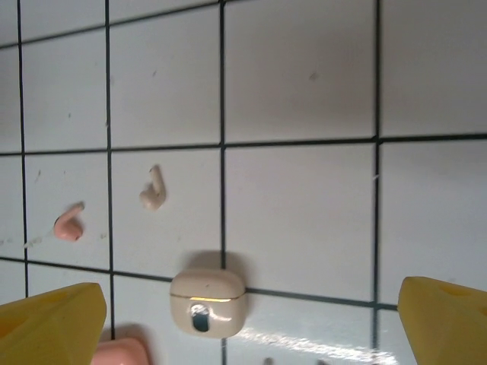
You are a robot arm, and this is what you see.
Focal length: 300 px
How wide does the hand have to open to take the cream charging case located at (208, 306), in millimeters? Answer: ~52 mm
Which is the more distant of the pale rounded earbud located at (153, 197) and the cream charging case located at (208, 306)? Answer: The pale rounded earbud
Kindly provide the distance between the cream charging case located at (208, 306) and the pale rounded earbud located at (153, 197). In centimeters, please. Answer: ~8.9 cm
